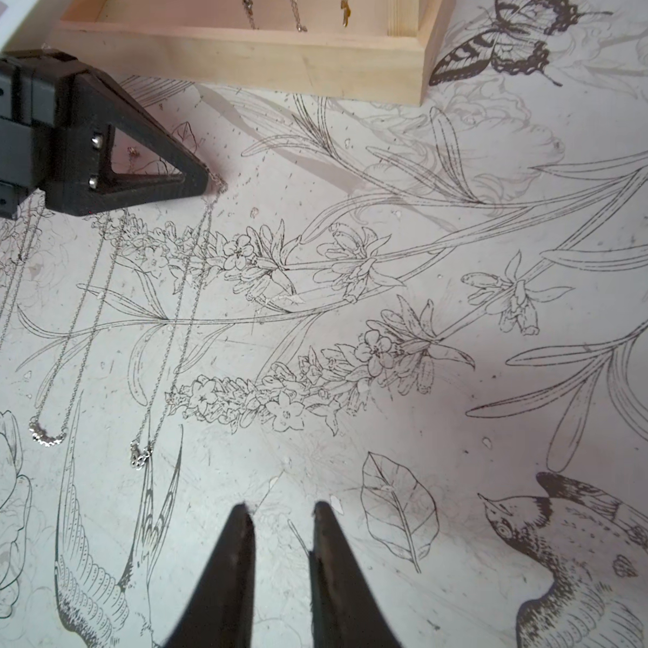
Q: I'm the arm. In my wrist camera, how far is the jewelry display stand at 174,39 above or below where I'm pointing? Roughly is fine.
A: Up by 13 cm.
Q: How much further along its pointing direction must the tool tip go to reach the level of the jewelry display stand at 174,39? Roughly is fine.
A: 23 cm.
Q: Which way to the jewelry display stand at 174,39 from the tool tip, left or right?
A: Left.
